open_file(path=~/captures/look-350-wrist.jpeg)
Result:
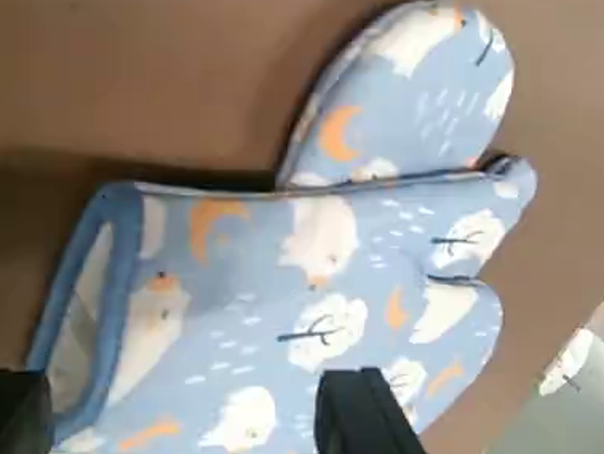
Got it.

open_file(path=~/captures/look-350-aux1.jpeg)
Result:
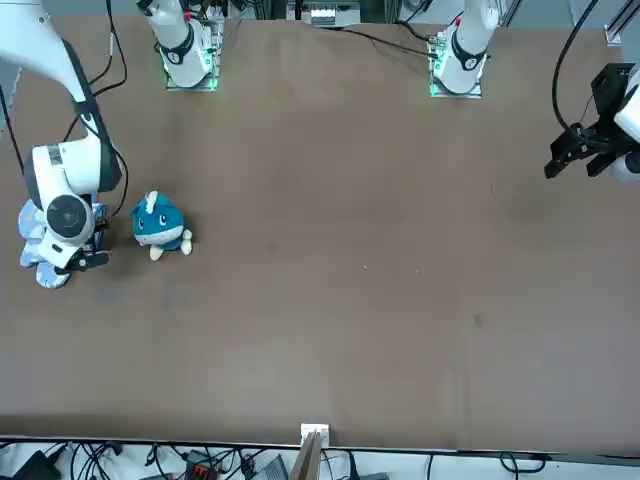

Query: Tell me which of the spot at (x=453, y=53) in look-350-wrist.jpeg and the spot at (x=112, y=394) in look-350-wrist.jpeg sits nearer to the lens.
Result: The spot at (x=112, y=394) in look-350-wrist.jpeg is nearer the lens.
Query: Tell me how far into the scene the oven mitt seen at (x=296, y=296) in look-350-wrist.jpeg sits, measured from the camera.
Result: 9.7 in.
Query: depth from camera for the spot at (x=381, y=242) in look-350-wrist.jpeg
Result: Roughly 10.6 in.
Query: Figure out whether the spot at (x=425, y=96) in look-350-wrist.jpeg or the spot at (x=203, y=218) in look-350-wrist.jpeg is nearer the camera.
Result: The spot at (x=203, y=218) in look-350-wrist.jpeg, by the look of it.
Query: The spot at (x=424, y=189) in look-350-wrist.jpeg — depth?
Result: The depth is 10.8 in.
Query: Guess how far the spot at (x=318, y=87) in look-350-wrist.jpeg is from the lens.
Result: I'd estimate 9.4 in.
